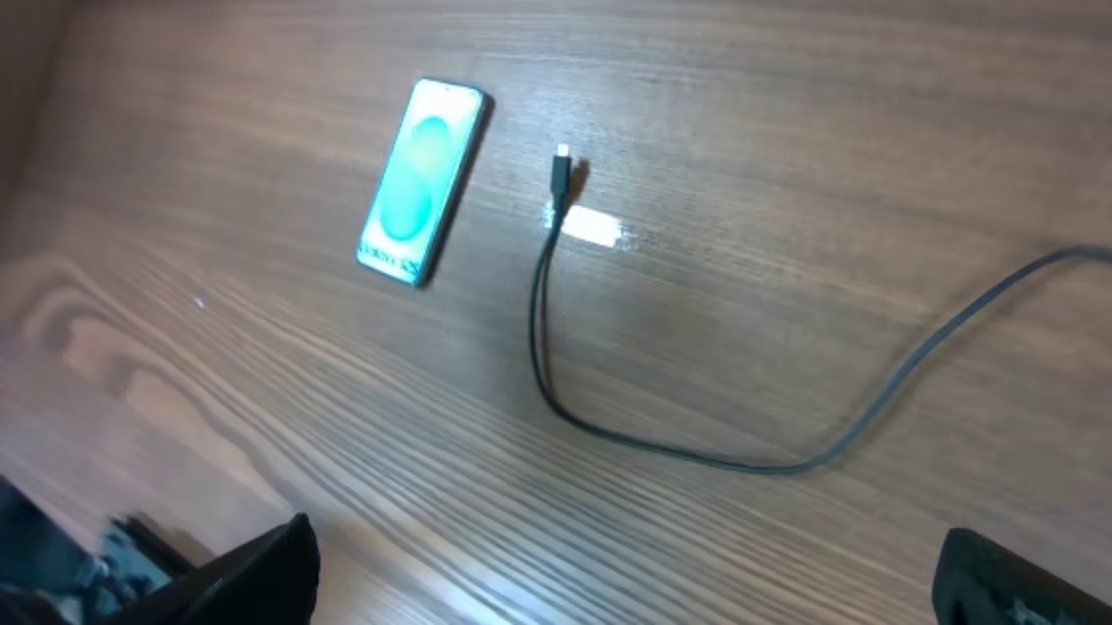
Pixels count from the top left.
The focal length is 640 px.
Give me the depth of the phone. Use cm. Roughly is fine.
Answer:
45
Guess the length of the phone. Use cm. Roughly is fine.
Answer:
14
